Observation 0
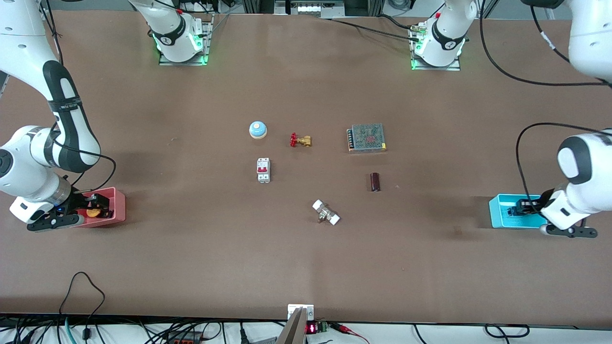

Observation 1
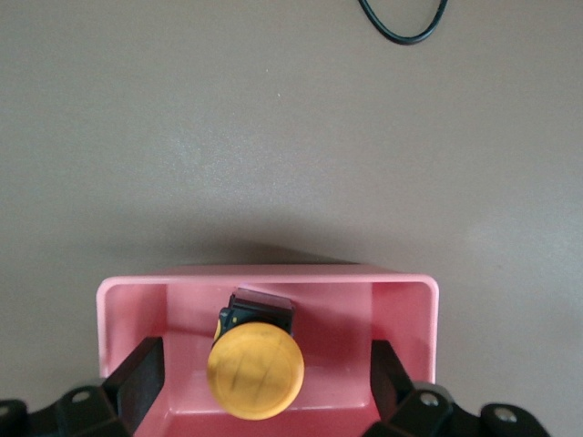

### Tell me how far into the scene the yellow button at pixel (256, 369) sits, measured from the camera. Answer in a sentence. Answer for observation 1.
Looking through the camera, the yellow button at pixel (256, 369) is about 13.8 centimetres away.

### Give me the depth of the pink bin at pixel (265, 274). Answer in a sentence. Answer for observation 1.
The distance from the camera to the pink bin at pixel (265, 274) is 17.1 centimetres.

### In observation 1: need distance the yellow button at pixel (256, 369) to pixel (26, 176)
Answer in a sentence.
Pixel (26, 176) lies at a distance from the yellow button at pixel (256, 369) of about 17.8 centimetres.

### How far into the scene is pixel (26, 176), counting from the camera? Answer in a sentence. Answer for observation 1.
Relative to the camera, pixel (26, 176) sits at a depth of 20.5 centimetres.

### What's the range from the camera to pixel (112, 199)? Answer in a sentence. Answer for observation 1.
The estimated depth of pixel (112, 199) from the camera is 20.9 centimetres.

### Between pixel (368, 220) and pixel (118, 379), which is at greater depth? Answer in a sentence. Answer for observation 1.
Of pixel (368, 220) and pixel (118, 379), the more remote from the camera is pixel (368, 220).

